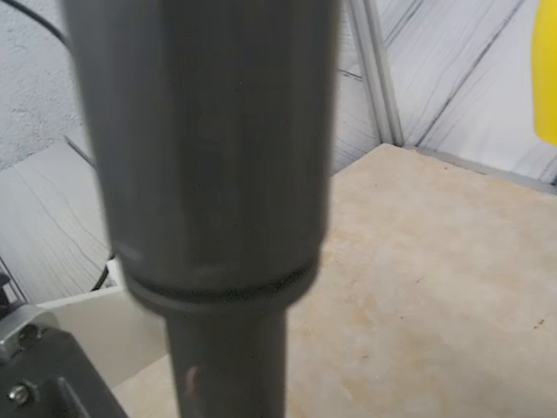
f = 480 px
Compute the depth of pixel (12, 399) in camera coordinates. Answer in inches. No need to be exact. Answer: approx. 5 inches
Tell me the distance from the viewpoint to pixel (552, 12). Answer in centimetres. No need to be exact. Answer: approx. 28 centimetres
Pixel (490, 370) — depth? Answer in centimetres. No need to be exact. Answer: approx. 38 centimetres
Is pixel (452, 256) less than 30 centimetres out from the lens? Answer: nope
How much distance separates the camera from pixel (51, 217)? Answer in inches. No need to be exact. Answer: approx. 23 inches
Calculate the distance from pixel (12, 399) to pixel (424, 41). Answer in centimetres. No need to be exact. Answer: approx. 64 centimetres
